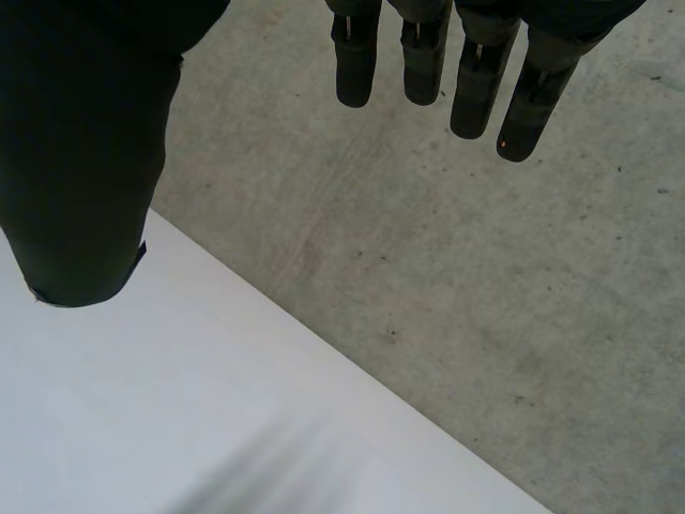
Q: depth from camera for the spot at pixel [223, 65]
(A) 44.1cm
(B) 75.4cm
A: B
Q: How far into the scene is the spot at pixel [116, 387], counting from the camera?
(A) 49.8cm
(B) 34.9cm
(C) 70.9cm
A: B
Q: How far from the camera would you say the spot at pixel [212, 58] is?
(A) 76.0cm
(B) 136.8cm
A: A
